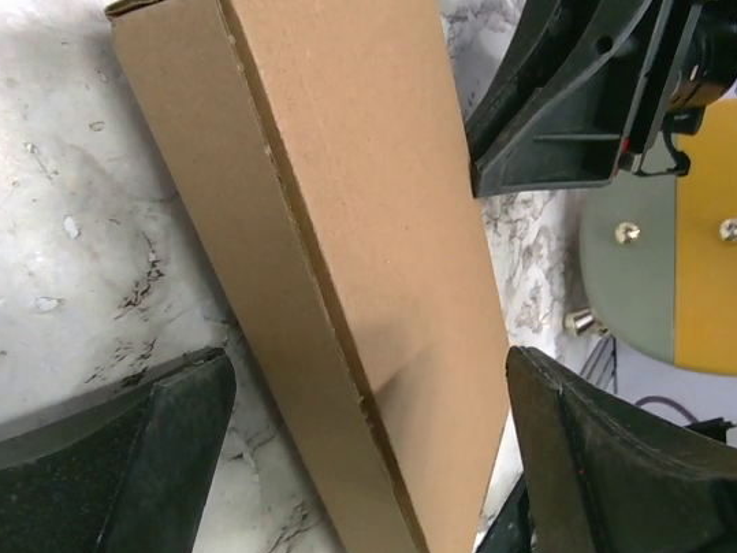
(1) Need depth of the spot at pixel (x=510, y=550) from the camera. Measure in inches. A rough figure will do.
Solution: Approximately 14 in.
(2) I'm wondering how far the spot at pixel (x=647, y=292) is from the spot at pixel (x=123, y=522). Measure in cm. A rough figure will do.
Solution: Around 46 cm.
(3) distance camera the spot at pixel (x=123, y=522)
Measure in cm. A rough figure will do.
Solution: Looks like 9 cm.
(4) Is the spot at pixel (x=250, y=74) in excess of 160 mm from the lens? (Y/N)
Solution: N
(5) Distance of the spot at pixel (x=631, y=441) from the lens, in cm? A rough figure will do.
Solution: Its depth is about 8 cm.
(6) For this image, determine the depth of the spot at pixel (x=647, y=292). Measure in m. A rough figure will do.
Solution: It's about 0.45 m away.
